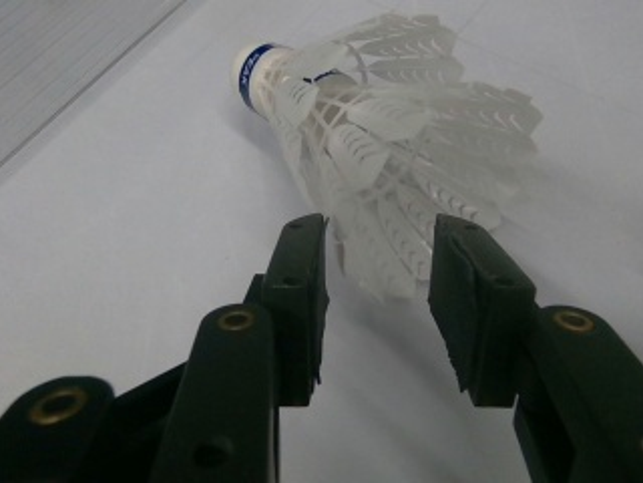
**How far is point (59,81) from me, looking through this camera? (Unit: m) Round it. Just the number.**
0.21

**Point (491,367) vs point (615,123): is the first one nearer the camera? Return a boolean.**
true

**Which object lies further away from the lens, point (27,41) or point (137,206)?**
point (27,41)

